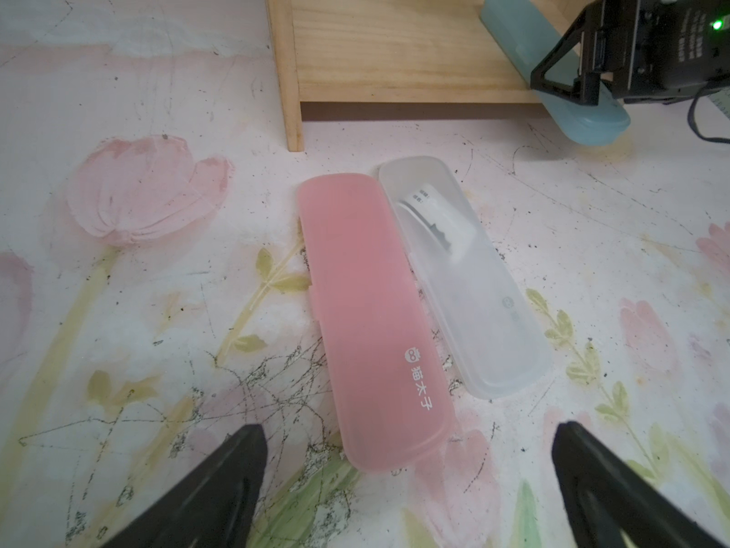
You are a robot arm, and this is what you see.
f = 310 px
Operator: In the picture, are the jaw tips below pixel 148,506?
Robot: no
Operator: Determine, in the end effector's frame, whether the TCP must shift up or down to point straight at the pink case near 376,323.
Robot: down
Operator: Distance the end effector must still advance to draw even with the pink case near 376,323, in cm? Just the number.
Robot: 11.6
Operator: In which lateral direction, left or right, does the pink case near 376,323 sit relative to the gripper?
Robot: left
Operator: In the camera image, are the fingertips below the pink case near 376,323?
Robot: yes
